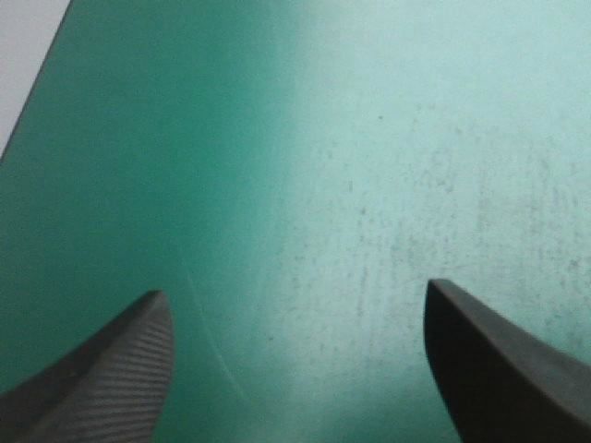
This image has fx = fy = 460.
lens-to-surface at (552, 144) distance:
385 mm
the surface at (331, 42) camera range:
392 mm
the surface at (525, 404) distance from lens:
72 mm
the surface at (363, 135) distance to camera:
365 mm
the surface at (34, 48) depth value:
351 mm
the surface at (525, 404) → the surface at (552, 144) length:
369 mm
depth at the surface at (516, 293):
336 mm
